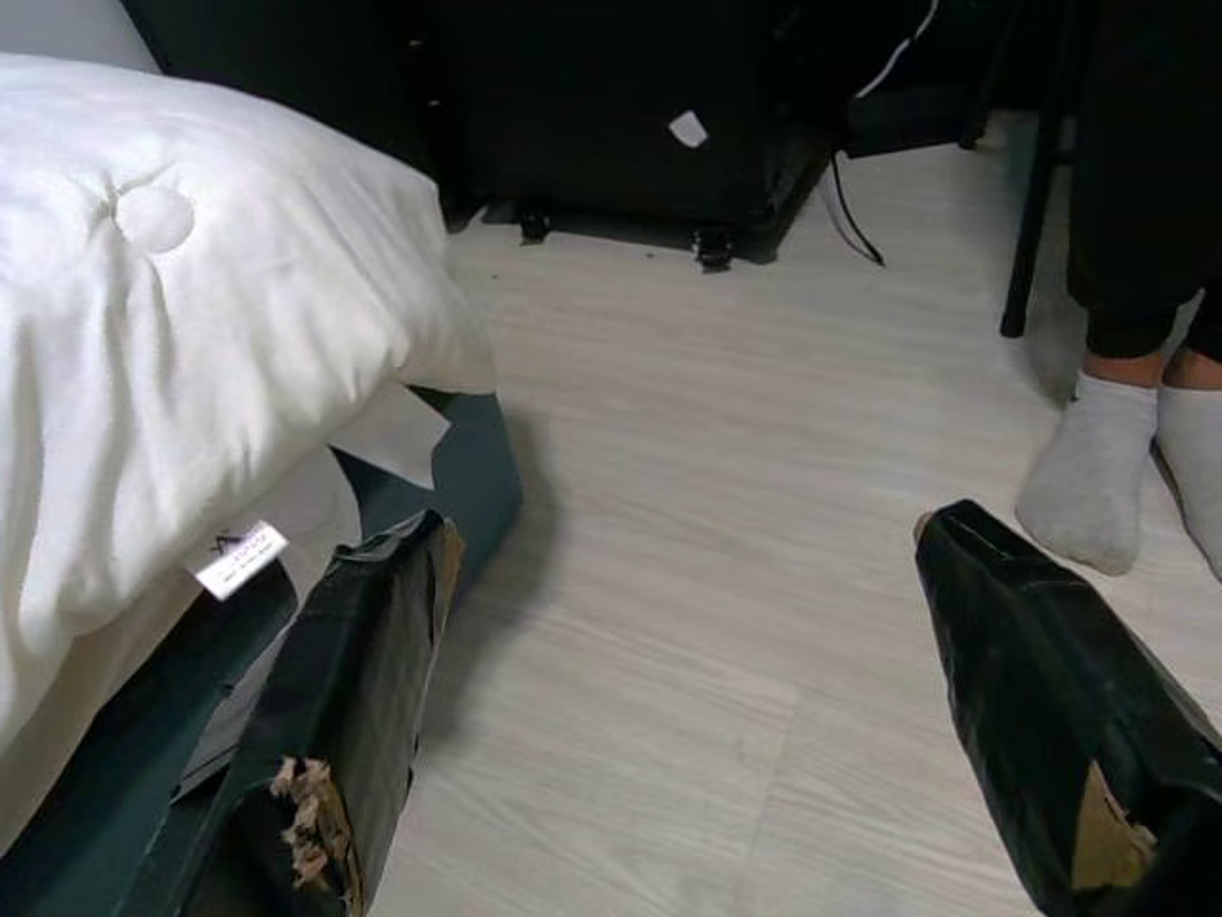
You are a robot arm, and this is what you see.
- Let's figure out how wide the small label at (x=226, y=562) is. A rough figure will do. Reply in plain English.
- To fit around the small label at (x=226, y=562), the fingers should spread 2 cm.
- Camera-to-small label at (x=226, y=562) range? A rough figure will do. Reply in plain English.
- Measured from the camera, the small label at (x=226, y=562) is 35 cm away.
